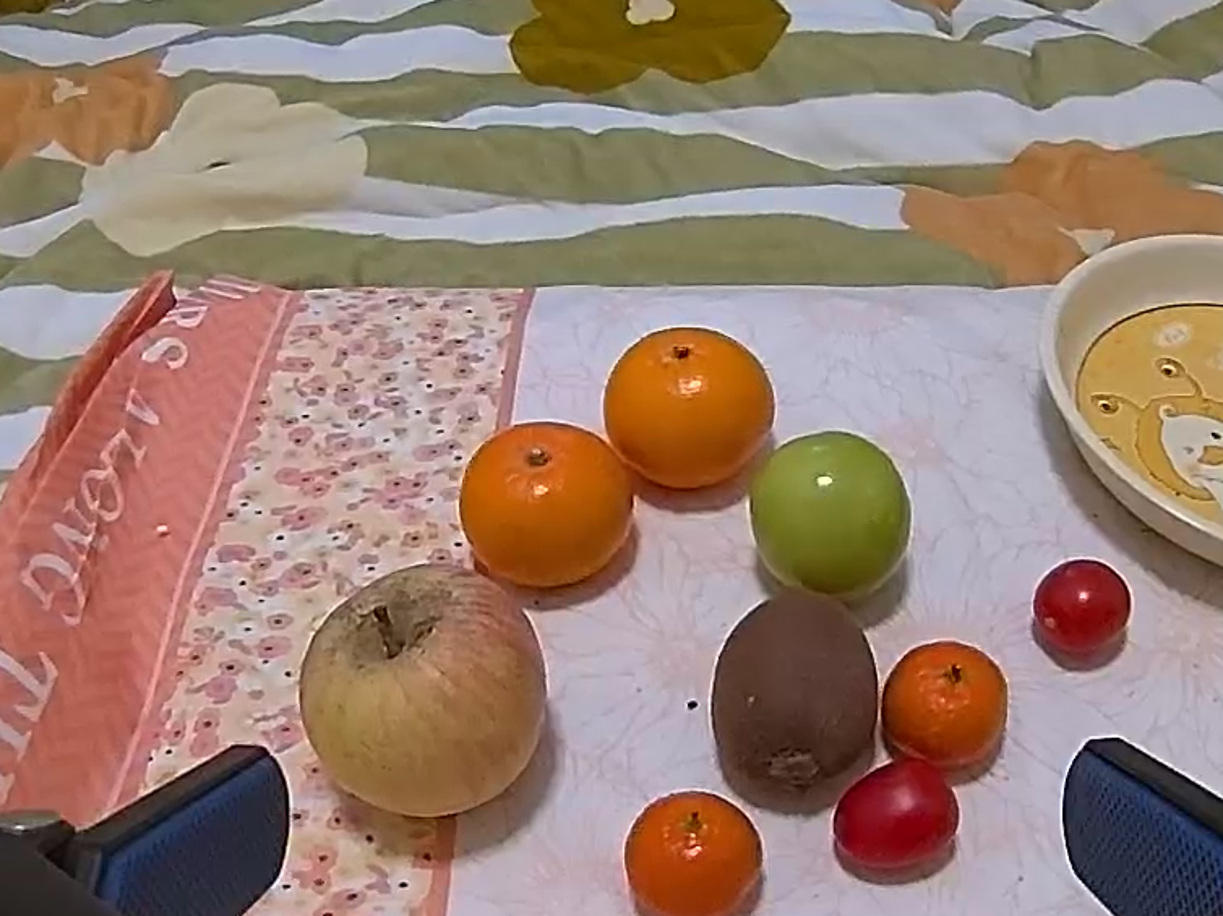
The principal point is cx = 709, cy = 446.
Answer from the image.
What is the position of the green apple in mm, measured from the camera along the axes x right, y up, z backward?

(48, -6, -377)

